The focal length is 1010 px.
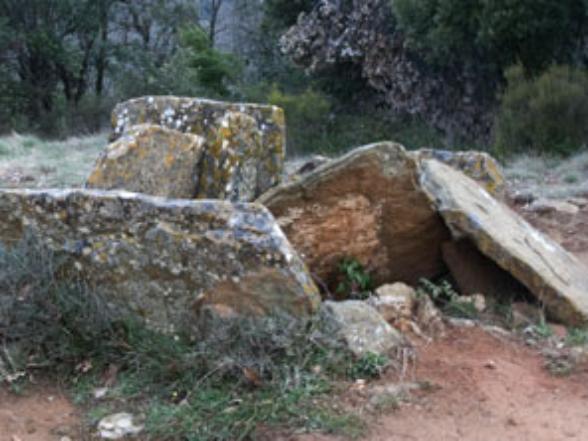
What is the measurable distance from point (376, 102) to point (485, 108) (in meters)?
3.04

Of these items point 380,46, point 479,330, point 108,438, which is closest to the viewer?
point 108,438

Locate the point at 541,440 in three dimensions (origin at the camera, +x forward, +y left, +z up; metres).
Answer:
(4.26, -0.98, -0.87)

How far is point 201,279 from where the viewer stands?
15.7 ft

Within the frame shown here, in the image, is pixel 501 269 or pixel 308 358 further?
pixel 501 269

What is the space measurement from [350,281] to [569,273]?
1497mm

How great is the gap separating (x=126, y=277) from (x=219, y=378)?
732mm

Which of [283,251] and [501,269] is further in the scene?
[501,269]

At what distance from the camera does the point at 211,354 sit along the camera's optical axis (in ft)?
15.0

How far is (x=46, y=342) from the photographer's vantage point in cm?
488

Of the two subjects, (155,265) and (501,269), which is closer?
(155,265)

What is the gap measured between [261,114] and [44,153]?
9959mm

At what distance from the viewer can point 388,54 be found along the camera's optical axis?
2093 centimetres

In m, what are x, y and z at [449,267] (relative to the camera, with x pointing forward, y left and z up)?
(6.14, -0.91, -0.27)

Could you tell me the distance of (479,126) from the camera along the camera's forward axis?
67.4ft

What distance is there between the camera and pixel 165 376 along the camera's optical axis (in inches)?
181

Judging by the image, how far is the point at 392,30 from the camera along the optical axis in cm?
2062

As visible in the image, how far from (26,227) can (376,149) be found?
2054 millimetres

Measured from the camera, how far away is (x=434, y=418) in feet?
14.4

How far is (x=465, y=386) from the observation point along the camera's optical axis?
472cm

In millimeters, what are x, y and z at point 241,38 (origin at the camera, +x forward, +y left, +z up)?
(36725, 1924, 6667)

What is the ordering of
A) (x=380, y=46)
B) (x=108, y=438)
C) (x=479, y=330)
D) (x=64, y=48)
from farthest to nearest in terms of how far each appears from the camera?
(x=64, y=48)
(x=380, y=46)
(x=479, y=330)
(x=108, y=438)

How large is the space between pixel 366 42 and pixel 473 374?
16482 mm
